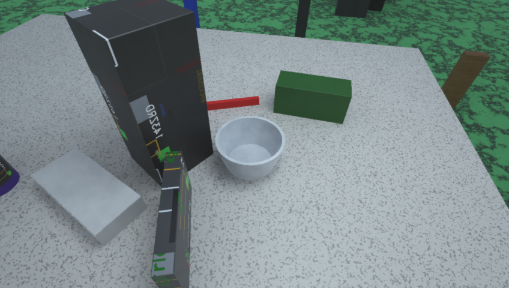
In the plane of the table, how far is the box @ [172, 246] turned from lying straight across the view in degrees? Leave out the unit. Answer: 82
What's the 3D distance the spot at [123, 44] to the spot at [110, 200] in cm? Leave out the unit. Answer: 20.9
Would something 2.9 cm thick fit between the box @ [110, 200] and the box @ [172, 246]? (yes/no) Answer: Yes.
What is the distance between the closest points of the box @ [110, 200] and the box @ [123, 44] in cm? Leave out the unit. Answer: 3.5
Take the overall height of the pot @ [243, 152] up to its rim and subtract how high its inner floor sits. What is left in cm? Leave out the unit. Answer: 5.0
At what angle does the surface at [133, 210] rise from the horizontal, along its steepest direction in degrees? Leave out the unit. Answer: 90
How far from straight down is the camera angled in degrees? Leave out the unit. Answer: 44
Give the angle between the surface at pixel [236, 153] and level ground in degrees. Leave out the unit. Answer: 0
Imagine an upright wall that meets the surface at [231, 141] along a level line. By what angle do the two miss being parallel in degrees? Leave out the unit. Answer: 16
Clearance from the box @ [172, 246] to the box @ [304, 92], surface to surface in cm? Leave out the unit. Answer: 22.9
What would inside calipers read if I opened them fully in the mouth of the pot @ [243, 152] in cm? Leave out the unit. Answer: 9.8
